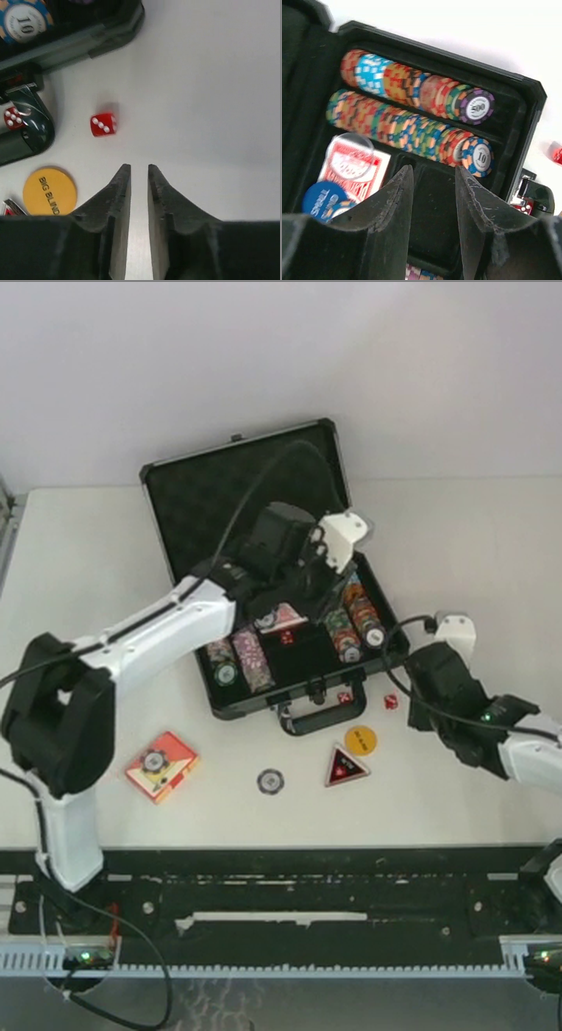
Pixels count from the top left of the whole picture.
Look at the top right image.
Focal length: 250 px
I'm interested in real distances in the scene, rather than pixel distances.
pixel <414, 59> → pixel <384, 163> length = 11.3 centimetres
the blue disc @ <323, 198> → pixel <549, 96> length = 27.0 centimetres
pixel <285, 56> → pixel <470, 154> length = 19.7 centimetres
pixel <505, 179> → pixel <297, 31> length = 24.0 centimetres
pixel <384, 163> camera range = 26.8 centimetres
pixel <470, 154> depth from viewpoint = 24.6 centimetres
